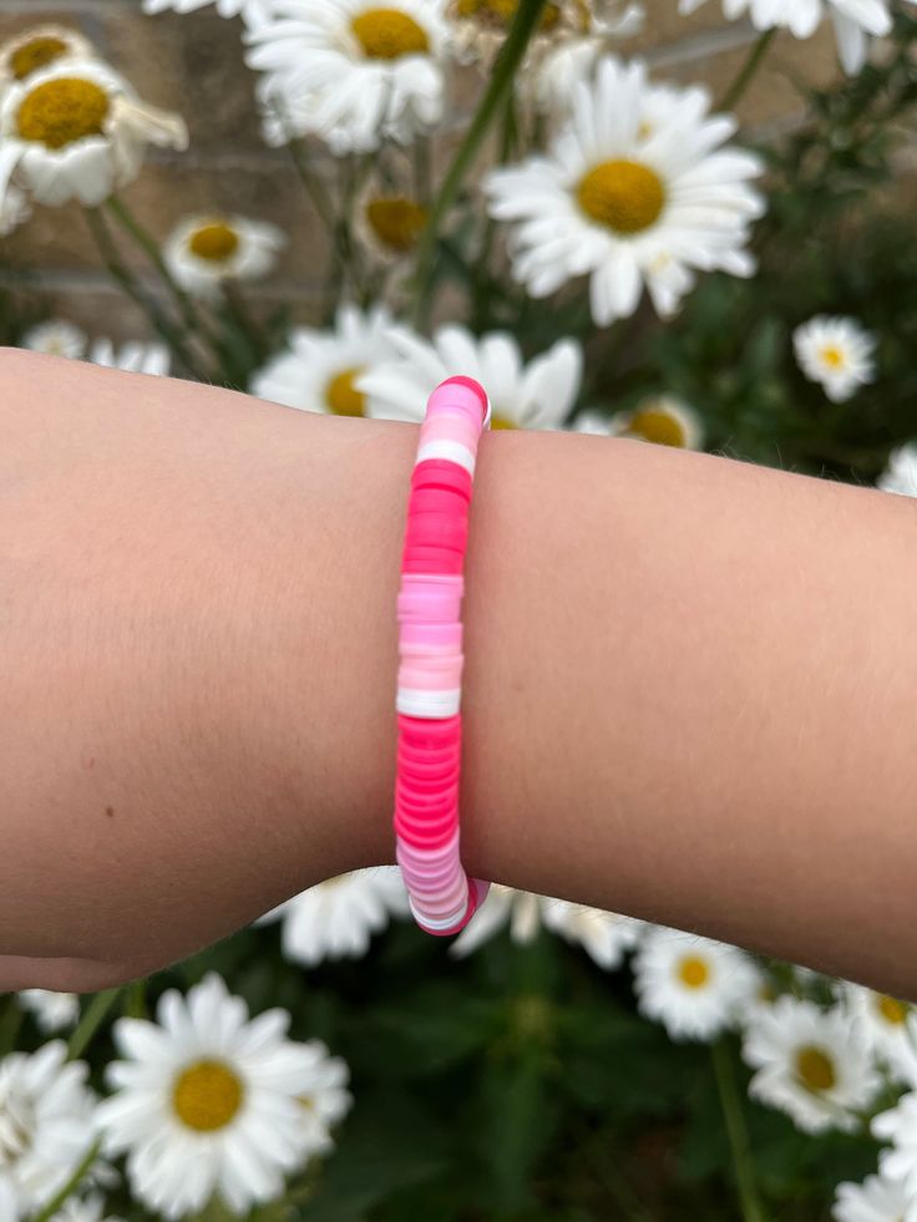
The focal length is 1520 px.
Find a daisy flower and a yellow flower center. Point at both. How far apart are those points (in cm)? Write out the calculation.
Daisy flower: at (628, 198), depth ≈ 39.7 cm
Yellow flower center: at (62, 112), depth ≈ 36.5 cm
Offset in the image plane ≈ 14.0 cm
Depth offset = 39.7 - 36.5 = 3.2 cm
Total distance = sqrt(offset in the image plane^2 + depth offset^2) = sqrt(14.0^2 + 3.2^2) = 14.4 cm
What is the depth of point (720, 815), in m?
0.25
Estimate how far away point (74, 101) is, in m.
0.37
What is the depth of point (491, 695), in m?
0.26
